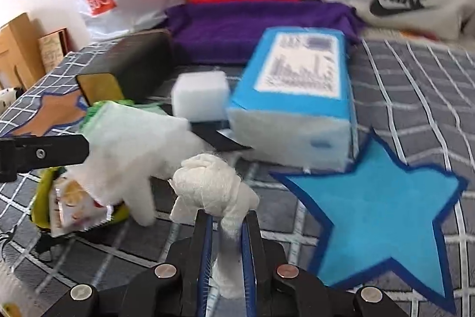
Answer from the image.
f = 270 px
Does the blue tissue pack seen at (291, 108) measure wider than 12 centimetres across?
No
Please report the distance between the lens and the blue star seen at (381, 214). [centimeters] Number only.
16.4
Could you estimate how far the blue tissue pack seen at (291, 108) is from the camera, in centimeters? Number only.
18.1
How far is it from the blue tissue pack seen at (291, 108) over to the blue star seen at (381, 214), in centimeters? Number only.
9.9
